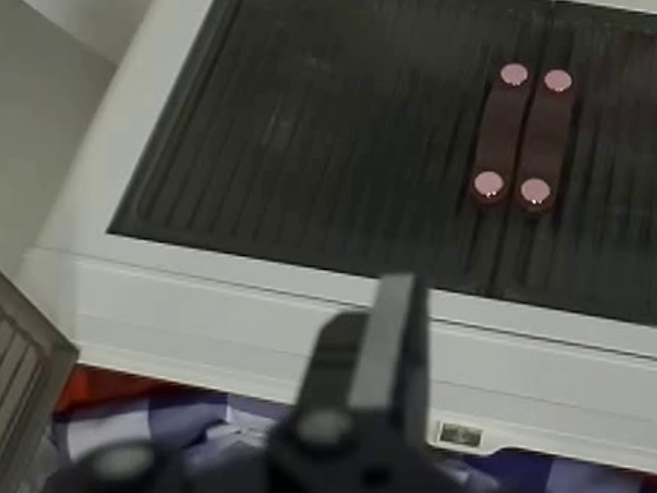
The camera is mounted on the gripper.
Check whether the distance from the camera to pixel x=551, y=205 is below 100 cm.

Yes

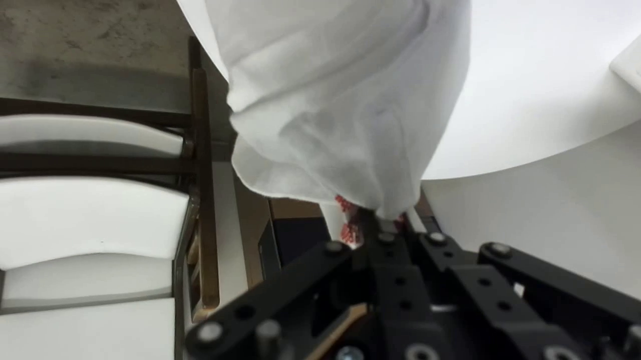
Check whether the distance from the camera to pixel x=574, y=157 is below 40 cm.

No

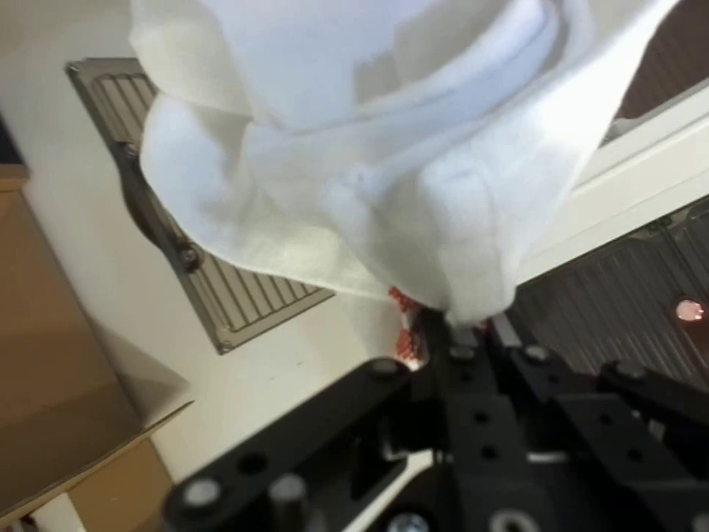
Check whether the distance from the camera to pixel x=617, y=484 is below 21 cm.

Yes

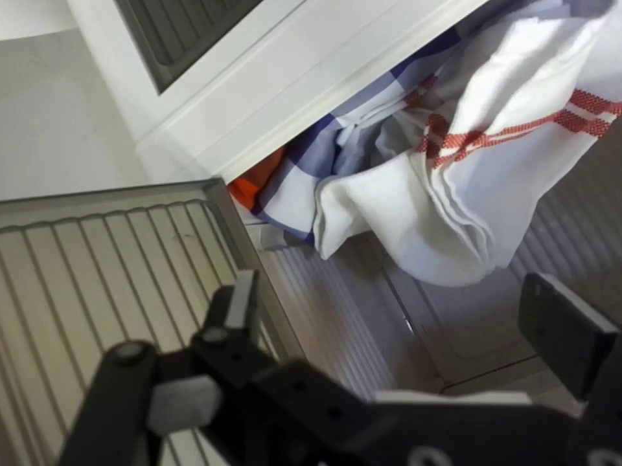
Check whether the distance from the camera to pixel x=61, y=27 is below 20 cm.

No

